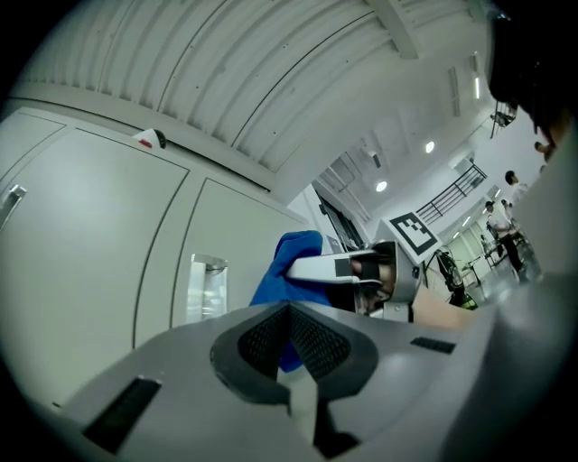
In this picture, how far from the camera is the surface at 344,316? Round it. ~8 centimetres
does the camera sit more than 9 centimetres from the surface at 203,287 yes
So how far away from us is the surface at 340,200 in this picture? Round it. ~468 centimetres
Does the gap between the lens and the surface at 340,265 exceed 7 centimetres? yes
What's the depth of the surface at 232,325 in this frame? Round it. ~7 centimetres
